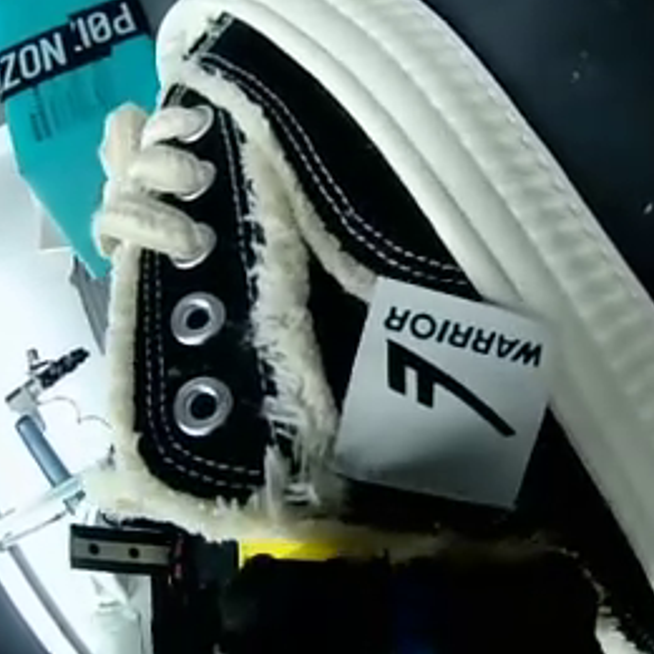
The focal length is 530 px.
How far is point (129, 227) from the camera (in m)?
0.11
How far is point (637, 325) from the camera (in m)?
0.10
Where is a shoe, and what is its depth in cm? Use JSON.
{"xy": [330, 147], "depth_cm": 11.3}
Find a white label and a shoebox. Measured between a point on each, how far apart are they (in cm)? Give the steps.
White label: at (448, 376), depth ≈ 9.4 cm
Shoebox: at (74, 49), depth ≈ 36.4 cm
Difference in the image plane ≈ 37.7 cm
Depth difference = 36.4 − 9.4 = 27.0 cm
Distance = √(difference in the image plane² + depth difference²) = √(37.7² + 27.0²) = 46.4 cm
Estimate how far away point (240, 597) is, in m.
0.07
